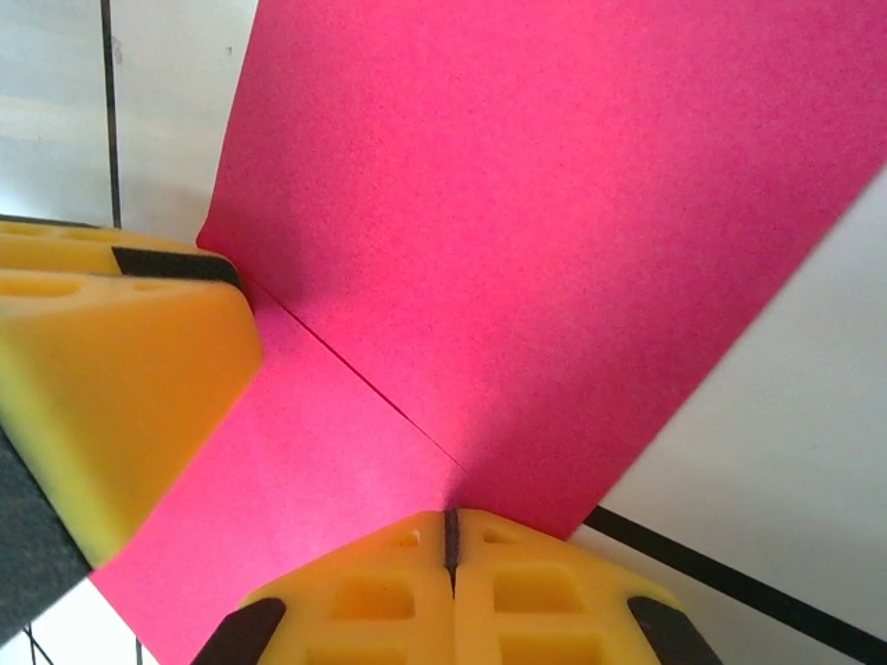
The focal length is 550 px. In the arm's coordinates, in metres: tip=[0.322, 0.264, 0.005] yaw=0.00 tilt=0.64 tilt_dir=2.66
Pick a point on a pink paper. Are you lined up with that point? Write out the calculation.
Pink paper: pixel (555, 236)
Spot straight below the gripper: (458, 537)
Error right in the picture: about 0.018 m
Error up in the picture: about 0.050 m
Picture right, in the arm's axes = (cos(yaw), sin(yaw)) = (cos(0.00), sin(0.00)) = (1.000, 0.000)
Picture up, in the arm's axes = (-sin(yaw), cos(yaw)) = (0.000, 1.000)
Move = error right * picture right + error up * picture up = 0.018 * (1.000, 0.000) + 0.050 * (0.000, 1.000) = (0.018, 0.050) m
New position = tip + move = (0.322, 0.264) + (0.018, 0.050) = (0.340, 0.314) m
Length of the move = sqrt(0.018^2 + 0.050^2) = 0.053 m
Lined up (within 0.02 m)? 0.053 >= 0.02, so no
